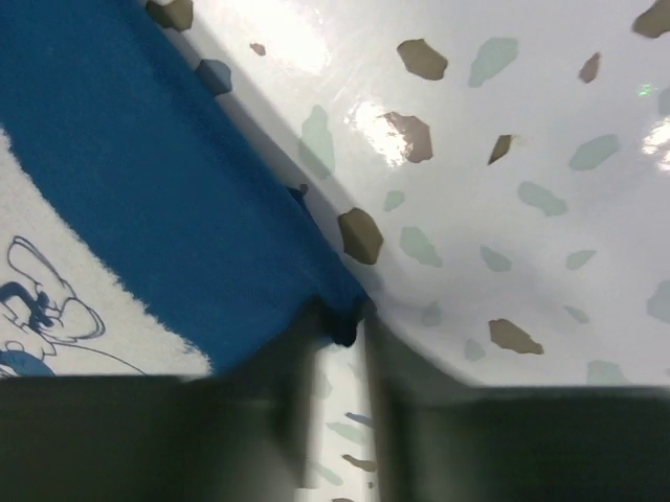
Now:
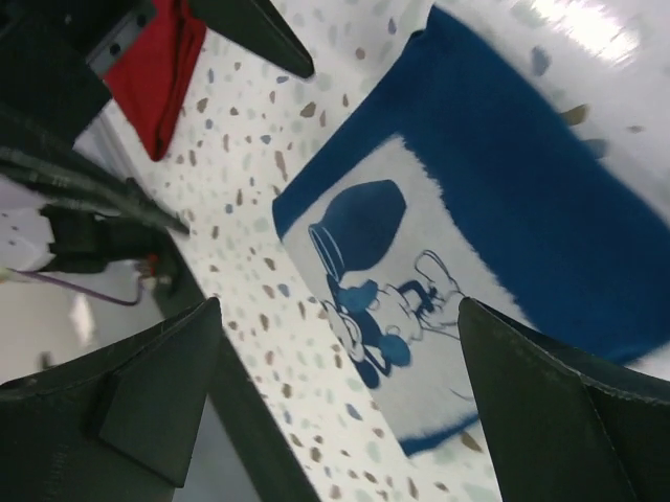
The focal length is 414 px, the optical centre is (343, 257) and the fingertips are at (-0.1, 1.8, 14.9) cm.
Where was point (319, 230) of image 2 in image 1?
out of view
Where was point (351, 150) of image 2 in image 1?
out of view
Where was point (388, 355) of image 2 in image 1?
[23, 372]
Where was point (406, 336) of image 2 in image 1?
[35, 351]
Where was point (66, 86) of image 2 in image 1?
out of view
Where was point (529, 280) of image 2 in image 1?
[157, 284]
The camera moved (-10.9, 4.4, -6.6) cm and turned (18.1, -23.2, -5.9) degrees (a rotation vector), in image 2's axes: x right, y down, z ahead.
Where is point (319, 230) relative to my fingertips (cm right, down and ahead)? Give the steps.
Match in image 1: out of view, so can't triangulate
Depth: about 31.0 cm
Right of the camera = (x - centre x) * depth / focal length = (319 - 343) * 31.0 / 414 = -1.8 cm
Down from the camera = (y - centre y) * depth / focal length = (230 - 257) * 31.0 / 414 = -2.0 cm
From the fingertips = (right, down, depth) - fingertips = (-1.8, -2.0, 31.0) - (-0.1, 1.8, 14.9) = (-1.7, -3.8, 16.1) cm
Between the fingers? no
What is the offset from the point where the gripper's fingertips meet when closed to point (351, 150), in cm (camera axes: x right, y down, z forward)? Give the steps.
Match in image 1: out of view, so can't triangulate
Depth: about 28.7 cm
Right of the camera = (x - centre x) * depth / focal length = (351 - 343) * 28.7 / 414 = 0.6 cm
Down from the camera = (y - centre y) * depth / focal length = (150 - 257) * 28.7 / 414 = -7.4 cm
From the fingertips = (right, down, depth) - fingertips = (0.6, -7.4, 28.7) - (-0.1, 1.8, 14.9) = (0.7, -9.2, 13.8) cm
Between the fingers? no
